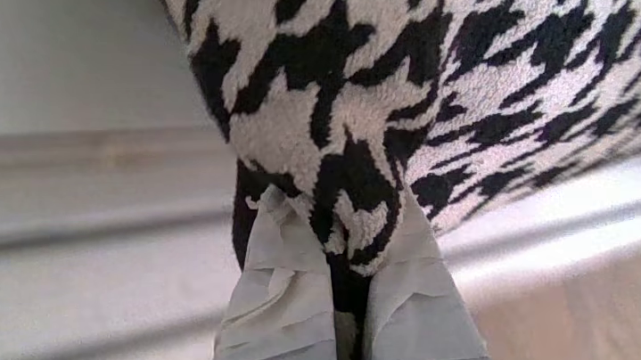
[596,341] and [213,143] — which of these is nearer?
[213,143]

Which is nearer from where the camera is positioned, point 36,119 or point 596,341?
point 36,119

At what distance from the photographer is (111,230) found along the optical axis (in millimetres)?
204

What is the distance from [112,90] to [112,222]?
47 millimetres

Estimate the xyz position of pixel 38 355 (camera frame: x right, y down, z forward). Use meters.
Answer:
(-0.097, 0.060, 0.190)

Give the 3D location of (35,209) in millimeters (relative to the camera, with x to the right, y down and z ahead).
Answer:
(-95, 10, 187)

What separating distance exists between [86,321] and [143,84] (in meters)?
0.09

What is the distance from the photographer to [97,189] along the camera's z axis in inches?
7.85

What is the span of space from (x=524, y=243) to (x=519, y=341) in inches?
5.75

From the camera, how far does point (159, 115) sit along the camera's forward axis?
0.21 metres

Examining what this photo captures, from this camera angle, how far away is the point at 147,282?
214 millimetres

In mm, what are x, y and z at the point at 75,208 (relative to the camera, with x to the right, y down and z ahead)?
(-85, 10, 195)

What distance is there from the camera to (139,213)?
0.21 meters

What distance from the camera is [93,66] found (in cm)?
19.3

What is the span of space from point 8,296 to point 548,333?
0.46 meters

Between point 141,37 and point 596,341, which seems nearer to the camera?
point 141,37

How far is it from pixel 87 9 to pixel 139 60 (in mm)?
23

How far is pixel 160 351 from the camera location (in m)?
0.22

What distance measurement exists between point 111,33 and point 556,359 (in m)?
0.48

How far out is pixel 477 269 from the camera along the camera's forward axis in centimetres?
35.1

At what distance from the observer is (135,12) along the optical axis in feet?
0.65
